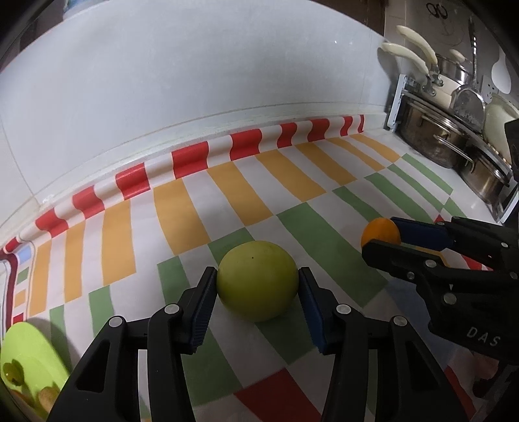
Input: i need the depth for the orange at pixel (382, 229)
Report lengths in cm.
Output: Depth: 11.8cm.
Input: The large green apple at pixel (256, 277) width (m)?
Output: Best guess: 0.046m.
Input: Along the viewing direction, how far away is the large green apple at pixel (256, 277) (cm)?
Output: About 9.8cm.
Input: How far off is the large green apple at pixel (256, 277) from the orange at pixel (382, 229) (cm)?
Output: 9.2cm or so.
